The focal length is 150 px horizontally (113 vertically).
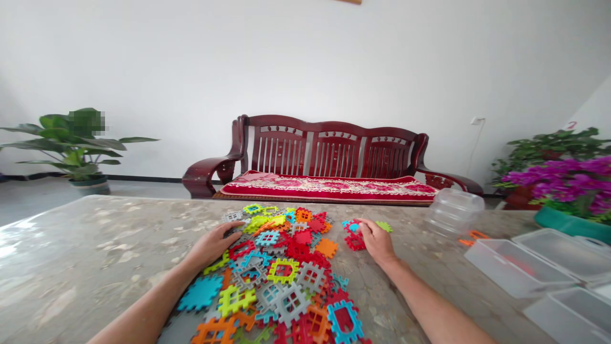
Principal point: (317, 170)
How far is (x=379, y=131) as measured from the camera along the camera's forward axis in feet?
4.604

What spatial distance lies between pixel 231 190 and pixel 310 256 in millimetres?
731

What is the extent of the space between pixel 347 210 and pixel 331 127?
39.96 inches

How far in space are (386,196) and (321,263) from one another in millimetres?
792

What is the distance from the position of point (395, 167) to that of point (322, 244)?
135.4 cm

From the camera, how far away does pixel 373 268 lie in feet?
1.154

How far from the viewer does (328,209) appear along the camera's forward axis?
58.6cm

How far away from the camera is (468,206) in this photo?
46.3cm

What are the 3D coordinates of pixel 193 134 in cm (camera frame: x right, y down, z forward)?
(-130.0, -50.0, 158.2)

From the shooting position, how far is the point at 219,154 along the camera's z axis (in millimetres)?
1698

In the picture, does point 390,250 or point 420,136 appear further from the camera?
point 420,136

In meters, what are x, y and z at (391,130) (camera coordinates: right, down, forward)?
(0.694, -0.489, 1.411)

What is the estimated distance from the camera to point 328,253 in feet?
1.223

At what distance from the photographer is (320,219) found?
1.629ft

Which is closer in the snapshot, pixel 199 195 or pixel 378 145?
pixel 199 195

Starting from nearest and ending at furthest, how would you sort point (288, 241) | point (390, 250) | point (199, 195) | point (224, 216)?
1. point (390, 250)
2. point (288, 241)
3. point (224, 216)
4. point (199, 195)

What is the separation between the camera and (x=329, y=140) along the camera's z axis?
134.8 centimetres

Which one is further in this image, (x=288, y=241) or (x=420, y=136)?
(x=420, y=136)

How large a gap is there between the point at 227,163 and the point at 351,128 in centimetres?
107.3

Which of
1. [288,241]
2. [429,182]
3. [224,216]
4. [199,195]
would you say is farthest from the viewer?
[429,182]

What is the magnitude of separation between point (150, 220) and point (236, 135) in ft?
3.119

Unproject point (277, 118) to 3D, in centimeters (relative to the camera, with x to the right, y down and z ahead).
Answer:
(-32.4, -55.9, 124.1)

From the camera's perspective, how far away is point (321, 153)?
135.7cm
